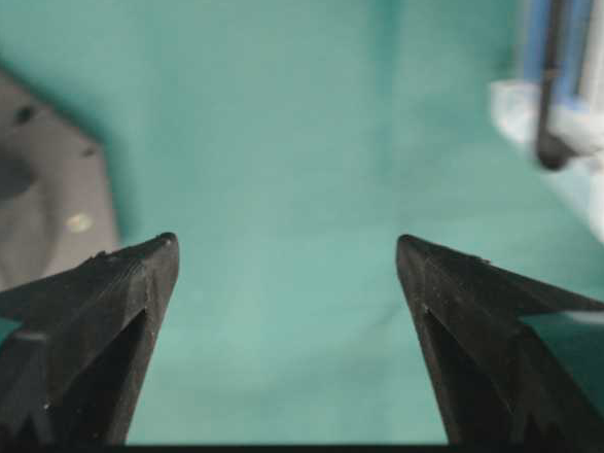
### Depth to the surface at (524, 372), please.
3.7 inches.

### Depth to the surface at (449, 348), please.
5.4 inches.

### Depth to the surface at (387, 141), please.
16.6 inches.

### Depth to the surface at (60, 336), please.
3.9 inches.

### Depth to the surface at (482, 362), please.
4.4 inches.

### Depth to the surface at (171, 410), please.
20.0 inches.

